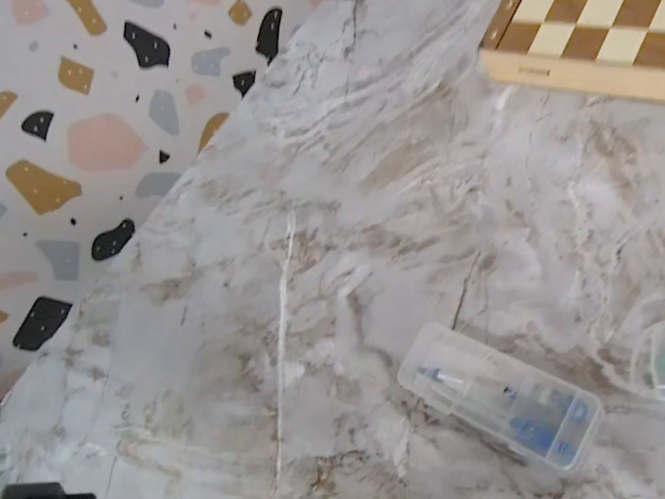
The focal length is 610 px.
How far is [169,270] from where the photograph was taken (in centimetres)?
57.9

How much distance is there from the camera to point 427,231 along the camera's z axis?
0.430 m

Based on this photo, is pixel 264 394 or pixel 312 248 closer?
pixel 264 394

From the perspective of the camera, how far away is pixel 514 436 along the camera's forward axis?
11.87 inches

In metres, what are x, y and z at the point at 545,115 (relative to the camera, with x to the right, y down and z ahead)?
(0.146, -0.087, 0.417)

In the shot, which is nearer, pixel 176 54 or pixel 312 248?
pixel 312 248

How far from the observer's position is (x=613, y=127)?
379mm

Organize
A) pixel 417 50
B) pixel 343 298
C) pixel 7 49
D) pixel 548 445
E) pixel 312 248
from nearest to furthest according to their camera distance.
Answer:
1. pixel 548 445
2. pixel 343 298
3. pixel 312 248
4. pixel 417 50
5. pixel 7 49

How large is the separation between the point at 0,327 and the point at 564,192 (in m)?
0.550

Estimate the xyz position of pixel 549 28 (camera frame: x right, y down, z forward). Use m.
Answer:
(0.145, -0.138, 0.411)

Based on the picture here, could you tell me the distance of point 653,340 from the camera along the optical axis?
28.4cm

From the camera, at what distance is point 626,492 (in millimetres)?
268

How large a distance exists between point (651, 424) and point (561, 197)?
0.500ft

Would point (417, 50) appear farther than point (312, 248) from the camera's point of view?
Yes

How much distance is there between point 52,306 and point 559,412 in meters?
0.553

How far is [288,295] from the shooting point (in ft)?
1.574

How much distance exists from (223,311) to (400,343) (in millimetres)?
169

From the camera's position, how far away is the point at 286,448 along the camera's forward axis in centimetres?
41.3

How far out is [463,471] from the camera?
0.328 metres

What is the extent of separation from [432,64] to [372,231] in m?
0.143

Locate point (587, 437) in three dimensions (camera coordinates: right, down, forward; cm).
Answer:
(12.6, 8.7, 28.1)

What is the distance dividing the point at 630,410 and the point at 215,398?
29.9 cm

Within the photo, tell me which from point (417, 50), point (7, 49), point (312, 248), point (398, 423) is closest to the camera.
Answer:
point (398, 423)
